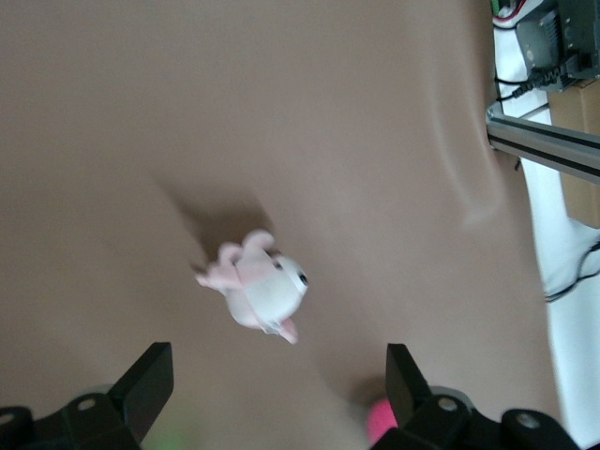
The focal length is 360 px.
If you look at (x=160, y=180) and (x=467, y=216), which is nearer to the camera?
(x=160, y=180)

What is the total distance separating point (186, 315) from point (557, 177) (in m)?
0.724

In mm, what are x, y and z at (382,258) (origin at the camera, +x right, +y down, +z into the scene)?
(146, 54, 670)

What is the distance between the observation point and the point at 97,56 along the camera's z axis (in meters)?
0.453

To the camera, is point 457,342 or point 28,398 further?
point 457,342

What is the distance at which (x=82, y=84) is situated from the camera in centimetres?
46.3

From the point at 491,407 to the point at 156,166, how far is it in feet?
3.253

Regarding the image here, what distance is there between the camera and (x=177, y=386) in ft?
2.341

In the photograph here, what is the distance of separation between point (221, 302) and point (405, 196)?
14.64 inches

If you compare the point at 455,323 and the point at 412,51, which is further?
the point at 455,323

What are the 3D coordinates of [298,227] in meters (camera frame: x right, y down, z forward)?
(-0.007, -0.003, 0.612)

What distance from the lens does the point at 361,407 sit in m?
0.839

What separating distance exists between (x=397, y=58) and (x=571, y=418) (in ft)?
3.722

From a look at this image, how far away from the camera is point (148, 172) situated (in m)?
0.527

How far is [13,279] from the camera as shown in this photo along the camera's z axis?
56.1cm

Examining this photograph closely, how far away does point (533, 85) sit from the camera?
0.547m

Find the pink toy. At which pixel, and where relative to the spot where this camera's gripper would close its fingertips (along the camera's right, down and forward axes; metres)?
[378,419], offset (0.174, 0.350, 0.616)

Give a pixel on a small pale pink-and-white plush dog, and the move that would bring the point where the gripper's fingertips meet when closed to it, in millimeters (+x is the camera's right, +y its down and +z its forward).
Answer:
(257, 291), offset (-47, 17, 300)

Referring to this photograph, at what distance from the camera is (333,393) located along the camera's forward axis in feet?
2.634
